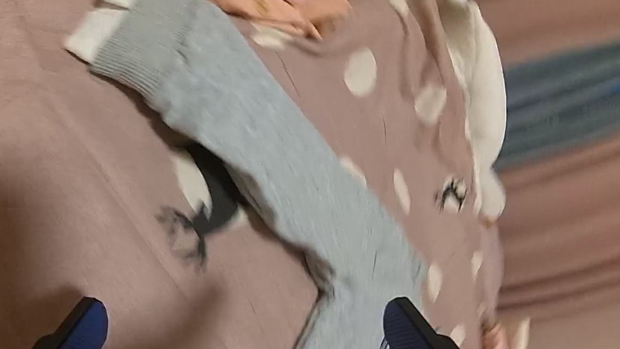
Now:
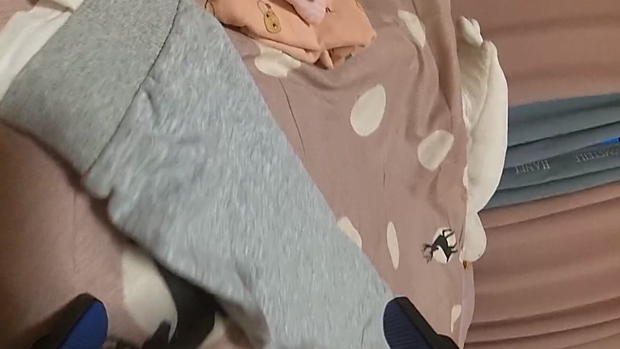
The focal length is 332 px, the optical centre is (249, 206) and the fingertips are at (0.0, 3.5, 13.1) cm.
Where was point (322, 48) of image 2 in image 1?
[307, 23]
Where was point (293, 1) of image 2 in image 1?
out of view
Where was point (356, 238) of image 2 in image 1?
[360, 175]
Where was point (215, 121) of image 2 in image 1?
[227, 73]
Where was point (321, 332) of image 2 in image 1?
[330, 237]
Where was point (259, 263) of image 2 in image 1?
[269, 171]
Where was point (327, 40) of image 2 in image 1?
[311, 16]
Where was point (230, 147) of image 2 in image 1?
[239, 91]
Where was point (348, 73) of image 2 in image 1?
[335, 42]
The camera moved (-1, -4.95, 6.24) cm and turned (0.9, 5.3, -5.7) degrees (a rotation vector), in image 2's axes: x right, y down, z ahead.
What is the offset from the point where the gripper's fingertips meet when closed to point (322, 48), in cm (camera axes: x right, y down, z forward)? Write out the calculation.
In image 1: (307, 23)
Lens distortion: too large to triangulate
Estimated depth ≈ 24.9 cm
Right of the camera ≈ 6.0 cm
Down from the camera ≈ -13.1 cm
From the fingertips = (right, down, depth) - fingertips = (6.0, -13.1, 24.9) - (0.0, 3.5, 13.1) = (6.0, -16.6, 11.8) cm
Between the fingers? no
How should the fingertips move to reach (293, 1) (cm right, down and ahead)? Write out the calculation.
In image 1: out of view, so can't triangulate
Estimated depth ≈ 20.4 cm
Right of the camera ≈ 3.2 cm
Down from the camera ≈ -14.7 cm
From the fingertips = (right, down, depth) - fingertips = (3.2, -14.7, 20.4) - (0.0, 3.5, 13.1) = (3.2, -18.2, 7.3) cm
Between the fingers? no
